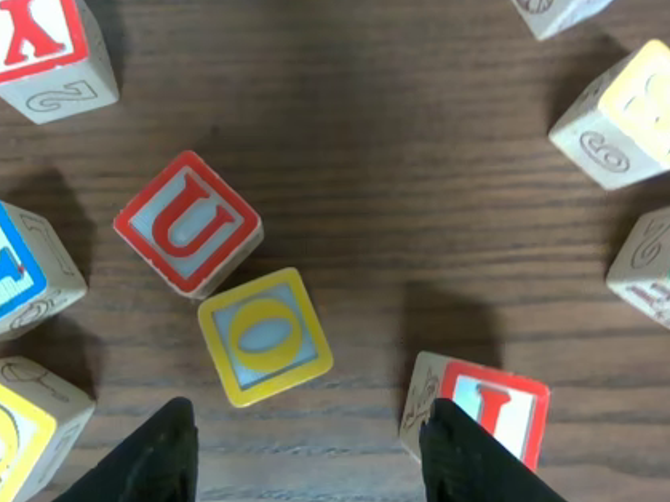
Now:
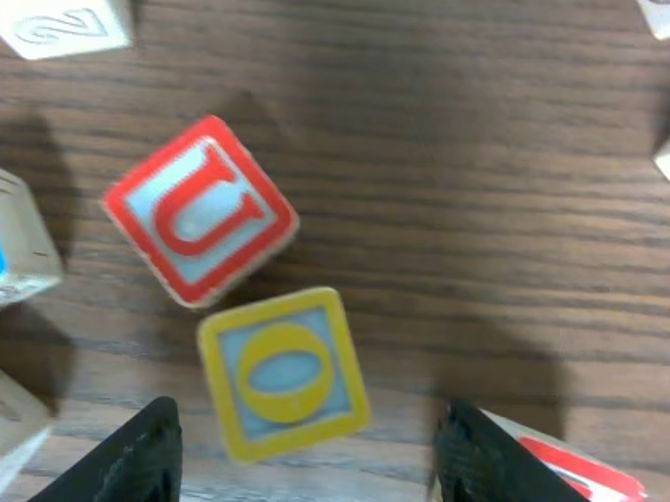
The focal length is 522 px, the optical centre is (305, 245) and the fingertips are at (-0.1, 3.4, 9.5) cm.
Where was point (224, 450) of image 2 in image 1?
[226, 398]
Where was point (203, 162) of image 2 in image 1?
[185, 186]
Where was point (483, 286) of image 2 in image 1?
[423, 256]
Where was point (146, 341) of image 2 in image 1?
[158, 333]
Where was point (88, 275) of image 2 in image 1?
[107, 287]
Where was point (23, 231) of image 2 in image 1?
[54, 256]
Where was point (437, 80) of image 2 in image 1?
[365, 98]
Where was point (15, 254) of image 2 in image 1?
[51, 274]
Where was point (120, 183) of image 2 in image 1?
[124, 210]
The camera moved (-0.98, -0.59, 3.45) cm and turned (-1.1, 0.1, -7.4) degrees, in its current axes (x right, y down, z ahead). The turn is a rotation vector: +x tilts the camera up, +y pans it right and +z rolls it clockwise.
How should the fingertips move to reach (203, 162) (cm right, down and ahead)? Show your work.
Same point in image 1: (185, 186)
Lens distortion: small, but the parallax is too slight for a reliable depth
Depth ≈ 10.7 cm
Right of the camera = (x - centre x) × depth / focal length = (203 - 305) × 10.7 / 522 = -2.1 cm
Down from the camera = (y - centre y) × depth / focal length = (162 - 245) × 10.7 / 522 = -1.7 cm
From the fingertips = (right, down, depth) - fingertips = (-2.1, -1.7, 10.7) - (-0.1, 3.4, 9.5) = (-2.0, -5.1, 1.2) cm
Between the fingers? no
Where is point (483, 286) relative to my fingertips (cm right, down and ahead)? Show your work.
Same point in image 1: (423, 256)
Lens distortion: small
Corrected for the turn = (423, 256) rotated by (1.1, -0.1, 7.4) degrees = (420, 261)
Shift in x = 420 - 483 = -63 px
Pixels from centre = 420 - 305 = 115 px
Depth = (focal length × move right - pixels from centre × move ahead) / shift = (522 × (-0.98) - 115 × 3.45) / (-63) = (-511.56 - 396.75) / (-63) = -908.31 / (-63) = 14.4 cm
Right of the camera = (x - centre x) × depth / focal length = (483 - 305) × 14.4 / 522 = 4.9 cm
Down from the camera = (y - centre y) × depth / focal length = (286 - 245) × 14.4 / 522 = 1.1 cm
From the fingertips = (right, down, depth) - fingertips = (4.9, 1.1, 14.4) - (-0.1, 3.4, 9.5) = (5.0, -2.3, 4.9) cm
Between the fingers? no
